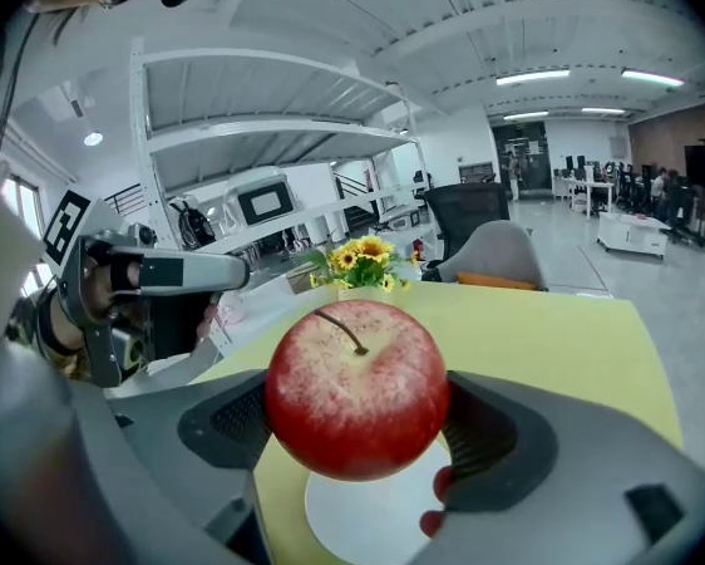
Q: Which has the lower depth value, pixel column 271, row 319 or pixel column 285, row 166?
A: Pixel column 271, row 319
Q: Identify whichever of pixel column 193, row 288 and the apple at pixel column 356, row 387 lies farther from the camera.
A: Pixel column 193, row 288
Q: Pixel column 354, row 132 is how far from the camera, in centimetres? No need to be exact.
A: 95 cm
Q: how much deeper in the frame is pixel column 412, row 180 than pixel column 430, row 266
Give it in centimetres. No need to be exact.
A: 334 cm
Q: Depth to pixel column 389, row 182, please. Give it in centimetres. No need to be exact.
A: 198 cm
